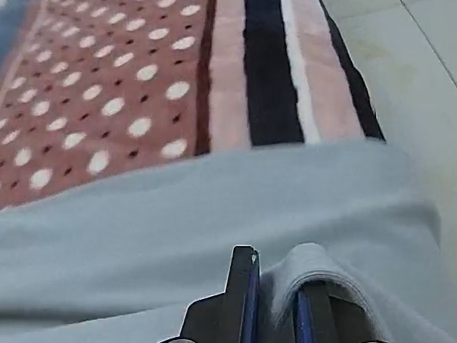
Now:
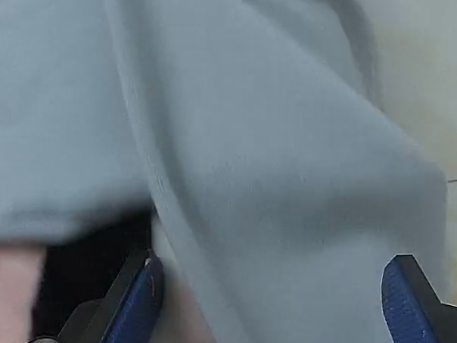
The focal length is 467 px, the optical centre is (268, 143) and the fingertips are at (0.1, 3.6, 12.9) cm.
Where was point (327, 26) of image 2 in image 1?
[427, 242]
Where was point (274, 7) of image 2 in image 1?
[397, 241]
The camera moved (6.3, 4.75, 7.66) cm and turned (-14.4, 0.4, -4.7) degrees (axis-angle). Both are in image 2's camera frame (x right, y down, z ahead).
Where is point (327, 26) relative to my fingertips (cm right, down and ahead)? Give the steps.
Match in image 1: (427, 242)
Lens distortion: too large to triangulate
Depth by eye ≈ 17.1 cm
Right of the camera ≈ 2.3 cm
Down from the camera ≈ -4.4 cm
Offset = (right, down, depth) − fingertips = (2.3, -4.4, 17.1) − (0.1, 3.6, 12.9) = (2.2, -8.0, 4.2) cm
Between the fingers? no
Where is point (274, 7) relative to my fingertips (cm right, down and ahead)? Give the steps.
Match in image 1: (397, 241)
Lens distortion: too large to triangulate
Depth by eye ≈ 16.5 cm
Right of the camera = (x − centre x) × depth ÷ focal length = (274 − 268) × 16.5 ÷ 467 = 0.2 cm
Down from the camera = (y − centre y) × depth ÷ focal length = (7 − 143) × 16.5 ÷ 467 = -4.8 cm
Offset = (right, down, depth) − fingertips = (0.2, -4.8, 16.5) − (0.1, 3.6, 12.9) = (0.1, -8.4, 3.6) cm
Between the fingers? no
